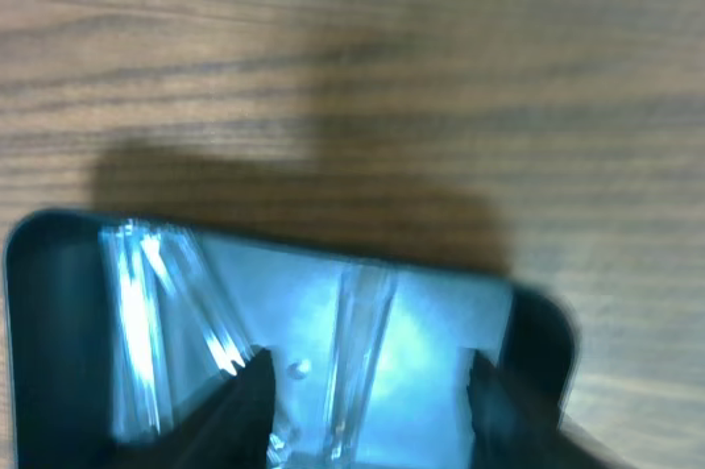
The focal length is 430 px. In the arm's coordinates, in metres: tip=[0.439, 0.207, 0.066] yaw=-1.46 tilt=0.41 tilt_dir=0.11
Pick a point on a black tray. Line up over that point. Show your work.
Black tray: at (29, 275)
Spot straight below the gripper: (388, 276)
Gap right in the image: about -0.122 m
Gap up in the image: about 0.009 m
Image right, in the arm's axes = (cos(yaw), sin(yaw)) = (cos(-1.46), sin(-1.46)) = (0.111, -0.994)
Image up, in the arm's axes = (-sin(yaw), cos(yaw)) = (0.994, 0.111)
Move = gap right * image right + gap up * image up = -0.122 * (0.111, -0.994) + 0.009 * (0.994, 0.111) = (-0.005, 0.122) m
Goal = tip + move = (0.439, 0.207) + (-0.005, 0.122) = (0.434, 0.329) m
Distance to move = sqrt((-0.005)^2 + 0.122^2) = 0.122 m
Lined up to begin with (within 0.02 m)? 0.122 >= 0.02, so no
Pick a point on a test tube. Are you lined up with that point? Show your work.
Test tube: at (355, 323)
Spot straight below the gripper: (388, 276)
Gap right in the image: about -0.014 m
Gap up in the image: about -0.021 m
Image right, in the arm's axes = (cos(yaw), sin(yaw)) = (cos(-1.46), sin(-1.46)) = (0.111, -0.994)
Image up, in the arm's axes = (-sin(yaw), cos(yaw)) = (0.994, 0.111)
Move = gap right * image right + gap up * image up = -0.014 * (0.111, -0.994) + (-0.021) * (0.994, 0.111) = (-0.022, 0.012) m
Goal = tip + move = (0.439, 0.207) + (-0.022, 0.012) = (0.417, 0.219) m
Distance to move = sqrt((-0.022)^2 + 0.012^2) = 0.025 m
Lined up (within 0.02 m)? 0.025 >= 0.02, so no
